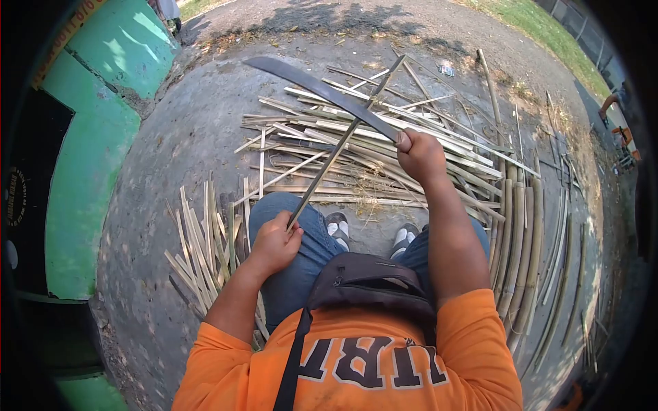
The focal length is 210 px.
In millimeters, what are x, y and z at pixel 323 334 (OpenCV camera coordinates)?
(-11, 188, 279)

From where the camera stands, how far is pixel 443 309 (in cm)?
28.0

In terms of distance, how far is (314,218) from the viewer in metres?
0.453

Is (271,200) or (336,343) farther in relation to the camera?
(271,200)

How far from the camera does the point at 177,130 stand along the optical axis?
958 millimetres

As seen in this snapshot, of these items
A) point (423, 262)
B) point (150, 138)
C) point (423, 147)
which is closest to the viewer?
point (423, 147)

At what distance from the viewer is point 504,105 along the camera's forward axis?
2.825 feet

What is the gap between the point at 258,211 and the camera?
42.5 centimetres

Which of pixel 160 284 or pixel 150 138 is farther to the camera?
pixel 150 138

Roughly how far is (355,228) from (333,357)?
581 millimetres

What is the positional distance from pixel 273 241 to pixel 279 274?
10.0cm

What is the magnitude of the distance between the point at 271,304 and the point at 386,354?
26.4cm

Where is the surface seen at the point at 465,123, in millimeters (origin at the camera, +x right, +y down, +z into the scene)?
(690, -440, 850)

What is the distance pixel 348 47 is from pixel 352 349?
1.450 m

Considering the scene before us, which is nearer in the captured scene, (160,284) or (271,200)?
(271,200)

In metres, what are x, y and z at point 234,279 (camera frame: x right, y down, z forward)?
(-0.165, 0.121, 0.324)

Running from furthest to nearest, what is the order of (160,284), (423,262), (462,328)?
(160,284)
(423,262)
(462,328)

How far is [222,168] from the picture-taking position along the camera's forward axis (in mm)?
869

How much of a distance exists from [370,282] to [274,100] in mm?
976

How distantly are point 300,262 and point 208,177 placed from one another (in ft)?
2.330

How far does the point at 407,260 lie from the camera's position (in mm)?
424

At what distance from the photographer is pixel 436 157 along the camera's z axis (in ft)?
1.101

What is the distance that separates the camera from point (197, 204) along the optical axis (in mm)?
827
